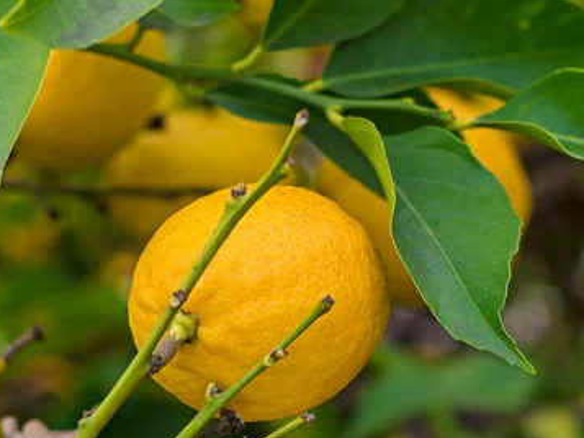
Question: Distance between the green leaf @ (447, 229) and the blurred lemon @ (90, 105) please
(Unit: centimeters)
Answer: 16.2 centimeters

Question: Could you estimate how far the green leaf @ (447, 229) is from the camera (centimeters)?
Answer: 56.4 centimeters

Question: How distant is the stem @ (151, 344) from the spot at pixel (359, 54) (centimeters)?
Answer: 18.4 centimeters

